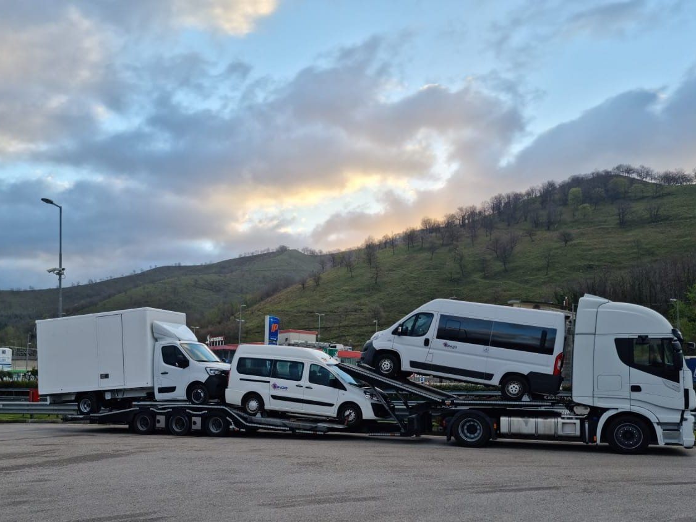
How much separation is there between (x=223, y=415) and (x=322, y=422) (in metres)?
2.79

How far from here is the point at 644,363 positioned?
1495 cm

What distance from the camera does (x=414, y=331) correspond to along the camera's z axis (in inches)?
643

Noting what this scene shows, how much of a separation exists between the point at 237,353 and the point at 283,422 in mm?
2387

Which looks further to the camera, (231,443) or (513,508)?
(231,443)

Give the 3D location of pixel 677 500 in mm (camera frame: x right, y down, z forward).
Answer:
(4608, 3358, 9031)

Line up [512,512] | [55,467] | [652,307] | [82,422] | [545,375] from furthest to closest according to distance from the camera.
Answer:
[652,307]
[82,422]
[545,375]
[55,467]
[512,512]

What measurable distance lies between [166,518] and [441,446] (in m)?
9.24

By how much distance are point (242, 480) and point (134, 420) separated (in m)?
9.61

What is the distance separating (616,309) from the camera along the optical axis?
15387 millimetres

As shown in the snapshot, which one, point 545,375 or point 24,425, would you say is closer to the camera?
point 545,375

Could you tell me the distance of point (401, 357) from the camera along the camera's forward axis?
1643 centimetres

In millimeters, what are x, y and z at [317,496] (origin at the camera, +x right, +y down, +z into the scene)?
(-430, 3352, 9190)

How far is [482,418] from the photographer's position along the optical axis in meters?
15.7

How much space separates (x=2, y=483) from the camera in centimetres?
1047

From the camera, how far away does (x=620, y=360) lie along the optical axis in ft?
49.5

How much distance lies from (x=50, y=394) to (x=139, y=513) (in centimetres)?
1348

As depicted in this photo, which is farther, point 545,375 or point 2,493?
point 545,375

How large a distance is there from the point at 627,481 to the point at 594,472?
970mm

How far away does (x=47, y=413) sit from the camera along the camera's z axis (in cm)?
2335

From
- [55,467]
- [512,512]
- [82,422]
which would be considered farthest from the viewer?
[82,422]

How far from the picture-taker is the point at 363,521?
25.6ft

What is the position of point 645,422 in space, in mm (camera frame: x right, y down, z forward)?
(6784, 3677, 14712)
